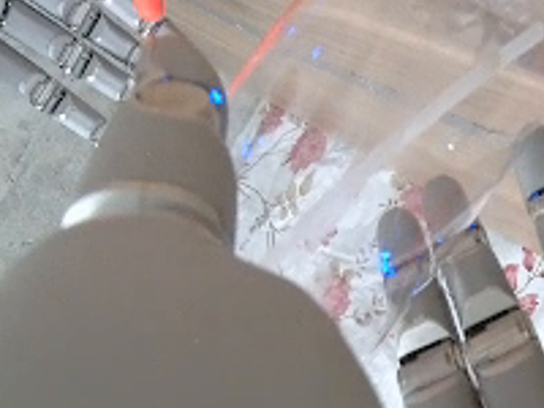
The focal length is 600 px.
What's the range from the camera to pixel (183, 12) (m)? Approx. 0.637 m
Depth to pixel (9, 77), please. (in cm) Approx. 36.3 cm
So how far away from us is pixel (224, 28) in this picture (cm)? Approx. 56.2 cm
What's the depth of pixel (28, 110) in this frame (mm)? Approx. 843 mm
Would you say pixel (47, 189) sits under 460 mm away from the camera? No
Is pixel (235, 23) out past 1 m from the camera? No
